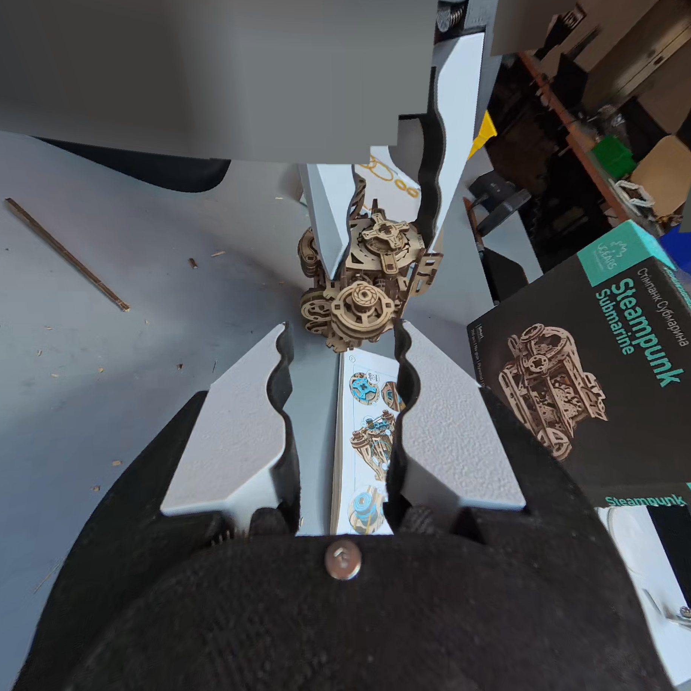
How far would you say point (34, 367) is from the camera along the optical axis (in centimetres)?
16.5

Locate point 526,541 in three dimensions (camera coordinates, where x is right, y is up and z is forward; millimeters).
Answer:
(34, -36, 55)

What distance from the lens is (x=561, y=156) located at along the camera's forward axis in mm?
2074

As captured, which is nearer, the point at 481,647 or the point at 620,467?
the point at 481,647

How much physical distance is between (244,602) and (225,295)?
0.223 m

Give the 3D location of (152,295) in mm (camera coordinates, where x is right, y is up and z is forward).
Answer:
(-135, 36, 212)

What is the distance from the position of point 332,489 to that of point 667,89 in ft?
23.238

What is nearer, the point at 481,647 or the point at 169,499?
the point at 481,647

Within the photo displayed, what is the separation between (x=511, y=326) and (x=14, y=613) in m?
0.383

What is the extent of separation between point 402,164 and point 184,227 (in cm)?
17.8

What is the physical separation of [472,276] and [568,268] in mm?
165

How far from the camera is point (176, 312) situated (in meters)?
0.214

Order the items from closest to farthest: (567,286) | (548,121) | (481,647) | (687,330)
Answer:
(481,647) → (687,330) → (567,286) → (548,121)

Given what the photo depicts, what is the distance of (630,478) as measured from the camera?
194 mm

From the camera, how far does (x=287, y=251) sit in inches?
11.36

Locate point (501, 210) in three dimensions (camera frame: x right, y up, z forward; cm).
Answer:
(24.0, 20.8, 46.2)

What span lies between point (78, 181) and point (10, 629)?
264 mm

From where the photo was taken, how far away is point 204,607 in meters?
0.045

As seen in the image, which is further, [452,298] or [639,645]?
[452,298]

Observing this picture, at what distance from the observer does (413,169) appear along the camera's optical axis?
0.599 feet

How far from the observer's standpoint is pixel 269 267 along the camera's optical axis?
27.0 centimetres

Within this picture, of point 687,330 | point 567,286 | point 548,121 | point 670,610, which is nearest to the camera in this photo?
point 687,330

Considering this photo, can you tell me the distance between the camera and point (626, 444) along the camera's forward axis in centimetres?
20.1
